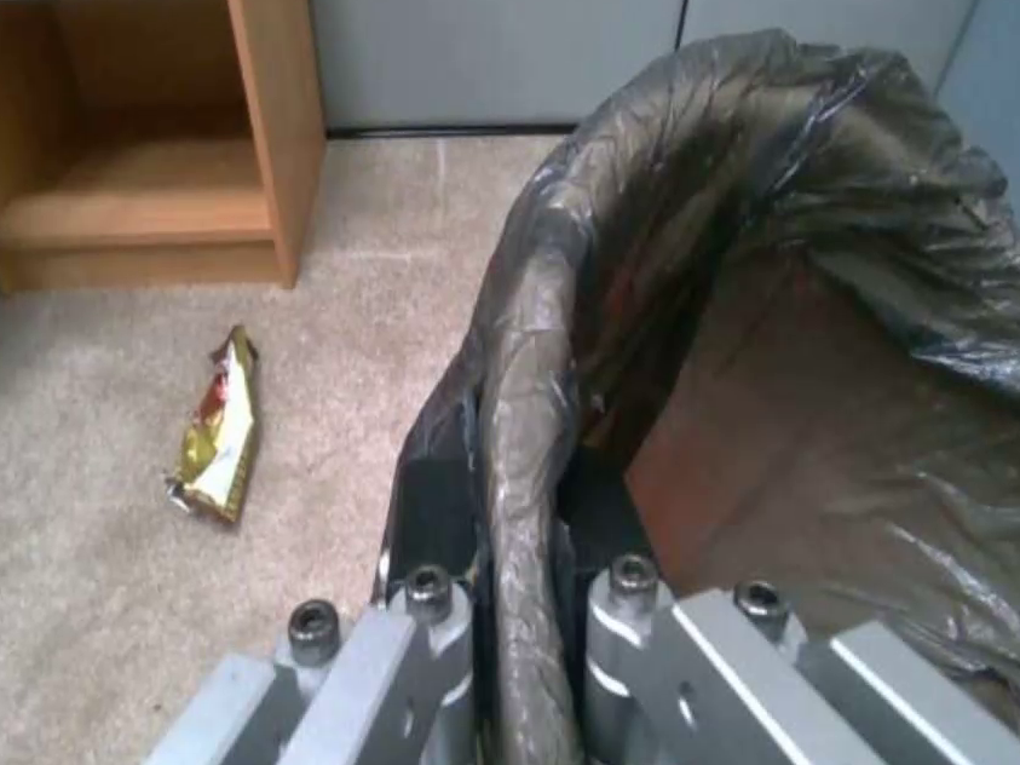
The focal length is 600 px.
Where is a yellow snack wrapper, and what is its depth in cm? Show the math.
Location: (212, 477)
Edge pixels: (199, 511), (249, 341)
Size in pixels = √((249 − 199)² + (511 − 341)²) = 177 px
Physical size ≈ 18.0 cm
Distance from the camera = focal length × physical size ÷ size in pixels = 600 × 18.0 ÷ 177 = 61.0 cm
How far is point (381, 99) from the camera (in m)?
1.00
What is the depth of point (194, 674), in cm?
50.8
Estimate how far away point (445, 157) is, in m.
0.99
